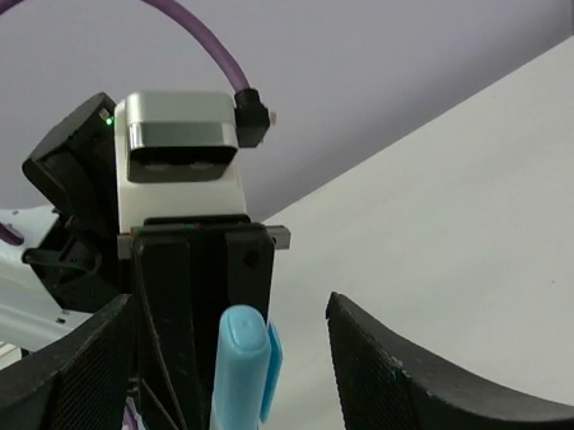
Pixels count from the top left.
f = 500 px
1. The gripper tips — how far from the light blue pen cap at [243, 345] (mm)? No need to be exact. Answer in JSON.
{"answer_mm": 12}
